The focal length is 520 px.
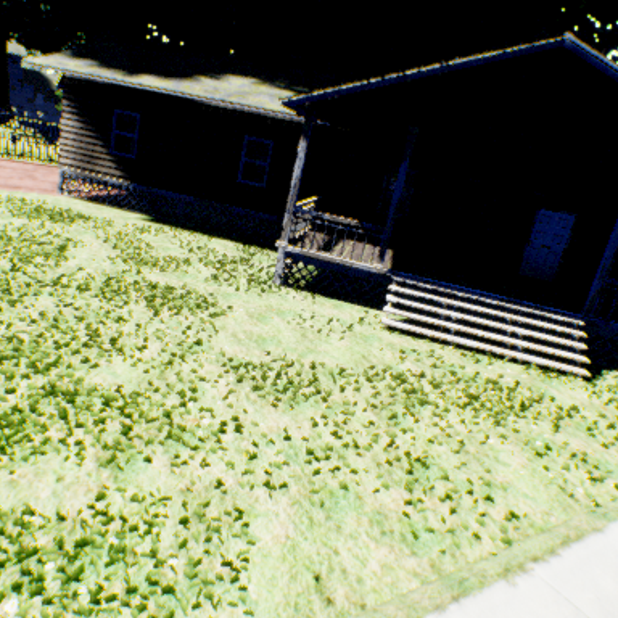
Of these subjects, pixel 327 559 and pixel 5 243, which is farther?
pixel 5 243

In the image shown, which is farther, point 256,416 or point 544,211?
point 544,211

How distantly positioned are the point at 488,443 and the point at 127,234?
477 inches

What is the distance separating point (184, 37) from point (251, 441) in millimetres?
21101

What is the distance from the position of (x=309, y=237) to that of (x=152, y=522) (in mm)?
11991

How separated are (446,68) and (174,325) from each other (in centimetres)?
792

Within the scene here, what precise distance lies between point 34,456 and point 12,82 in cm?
8208

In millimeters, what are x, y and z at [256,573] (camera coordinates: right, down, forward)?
(-459, 2275, 4469)

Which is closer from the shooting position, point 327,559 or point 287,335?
point 327,559

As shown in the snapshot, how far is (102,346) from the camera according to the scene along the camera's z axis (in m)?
7.87

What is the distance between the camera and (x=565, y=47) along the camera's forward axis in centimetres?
1069

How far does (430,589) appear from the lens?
4653 millimetres

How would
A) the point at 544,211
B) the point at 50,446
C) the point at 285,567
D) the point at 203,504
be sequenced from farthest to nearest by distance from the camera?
the point at 544,211, the point at 50,446, the point at 203,504, the point at 285,567

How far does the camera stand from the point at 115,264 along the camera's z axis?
12243 mm

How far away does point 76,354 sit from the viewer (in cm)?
747

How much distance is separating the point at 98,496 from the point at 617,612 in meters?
4.89

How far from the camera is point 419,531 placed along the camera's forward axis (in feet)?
18.0

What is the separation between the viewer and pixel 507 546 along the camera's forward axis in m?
5.58

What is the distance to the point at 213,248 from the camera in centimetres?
1590

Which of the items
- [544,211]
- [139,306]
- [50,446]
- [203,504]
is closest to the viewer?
[203,504]

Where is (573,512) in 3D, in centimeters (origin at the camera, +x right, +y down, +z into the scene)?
(320, 246, 649)

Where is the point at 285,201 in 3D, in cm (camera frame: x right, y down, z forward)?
(-85, -377, 1799)

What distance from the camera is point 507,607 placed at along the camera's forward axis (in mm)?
4652
